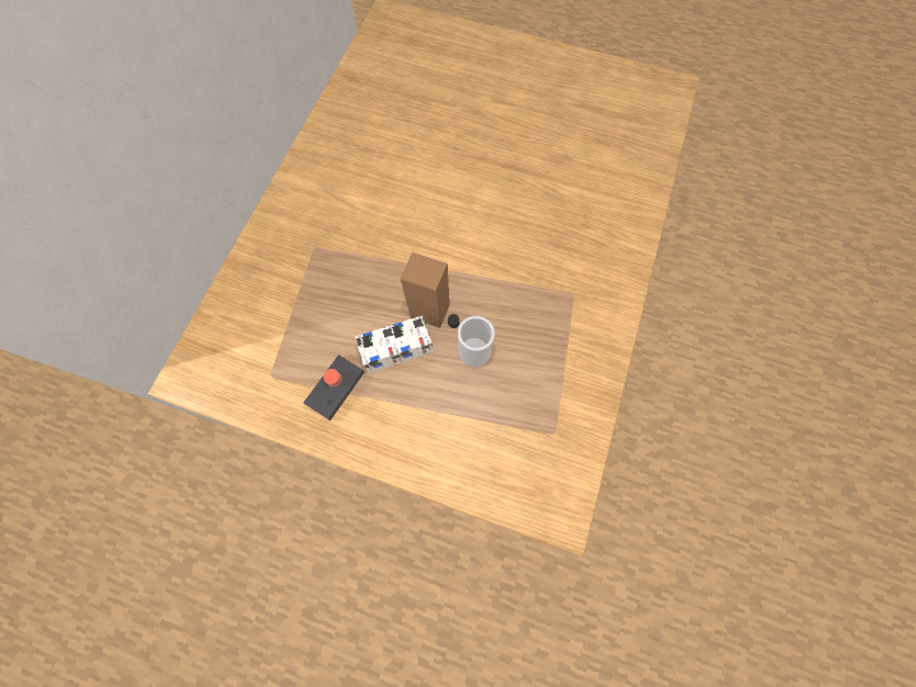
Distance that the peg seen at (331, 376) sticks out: 2.1 centimetres
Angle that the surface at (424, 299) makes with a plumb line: 0°
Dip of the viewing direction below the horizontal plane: 71°
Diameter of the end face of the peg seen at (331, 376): 2.9 centimetres
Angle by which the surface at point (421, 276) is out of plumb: 89°
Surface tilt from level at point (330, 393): 2°
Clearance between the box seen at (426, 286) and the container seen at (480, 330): 5.1 centimetres
